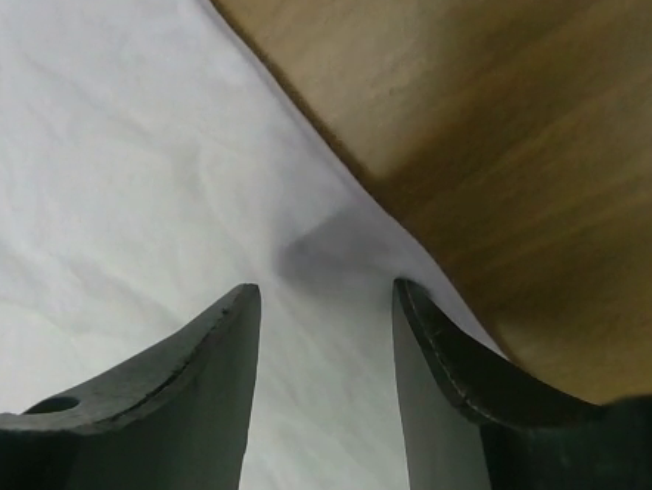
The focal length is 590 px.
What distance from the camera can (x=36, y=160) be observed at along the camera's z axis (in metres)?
0.18

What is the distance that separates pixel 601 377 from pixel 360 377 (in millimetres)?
64

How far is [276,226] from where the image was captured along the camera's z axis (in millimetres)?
158

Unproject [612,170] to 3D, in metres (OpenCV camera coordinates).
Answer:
(0.060, -0.016, 0.120)

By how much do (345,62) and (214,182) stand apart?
0.05m

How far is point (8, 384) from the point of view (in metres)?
0.24

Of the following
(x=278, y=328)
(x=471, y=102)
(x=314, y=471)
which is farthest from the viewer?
(x=314, y=471)

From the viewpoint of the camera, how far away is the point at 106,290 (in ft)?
0.64

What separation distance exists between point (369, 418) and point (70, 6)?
0.14 m

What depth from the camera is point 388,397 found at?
0.17 meters

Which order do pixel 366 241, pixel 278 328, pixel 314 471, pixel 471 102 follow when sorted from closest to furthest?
pixel 471 102 < pixel 366 241 < pixel 278 328 < pixel 314 471

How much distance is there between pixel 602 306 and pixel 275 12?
4.01 inches

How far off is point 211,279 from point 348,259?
0.150 ft

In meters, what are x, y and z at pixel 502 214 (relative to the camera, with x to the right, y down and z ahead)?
(0.041, -0.007, 0.133)

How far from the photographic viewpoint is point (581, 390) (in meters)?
0.15

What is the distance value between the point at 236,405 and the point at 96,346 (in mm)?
113

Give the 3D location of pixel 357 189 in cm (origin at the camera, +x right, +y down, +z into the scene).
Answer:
(0.8, -1.4, 14.4)

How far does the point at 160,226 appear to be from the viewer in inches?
6.83

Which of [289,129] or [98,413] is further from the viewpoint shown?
[289,129]

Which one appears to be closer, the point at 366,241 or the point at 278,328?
the point at 366,241

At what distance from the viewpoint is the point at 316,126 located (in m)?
0.14

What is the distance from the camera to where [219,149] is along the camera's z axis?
154 millimetres

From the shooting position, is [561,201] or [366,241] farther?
[366,241]
